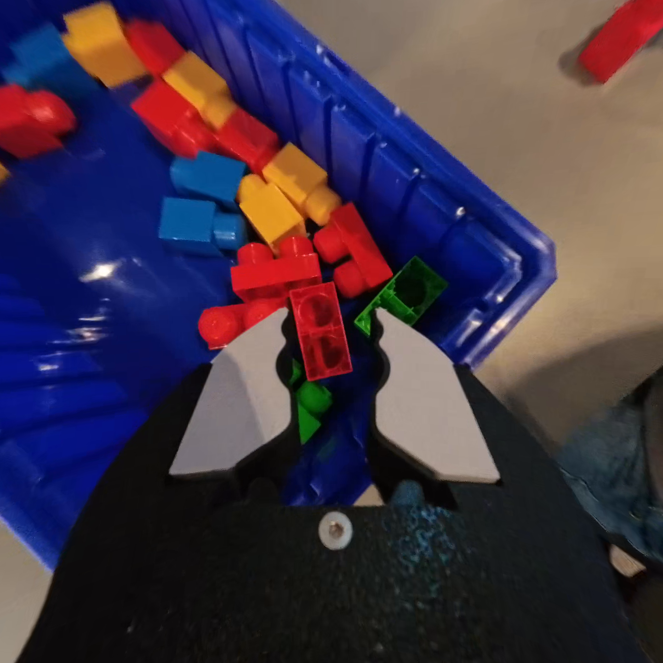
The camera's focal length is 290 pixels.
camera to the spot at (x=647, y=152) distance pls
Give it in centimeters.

~23.6 cm

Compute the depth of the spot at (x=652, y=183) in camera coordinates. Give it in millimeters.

~234 mm

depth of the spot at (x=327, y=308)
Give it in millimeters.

~170 mm

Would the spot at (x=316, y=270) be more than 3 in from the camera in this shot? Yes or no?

yes

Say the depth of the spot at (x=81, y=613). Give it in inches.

~1.7 in

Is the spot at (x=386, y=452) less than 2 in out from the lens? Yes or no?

no

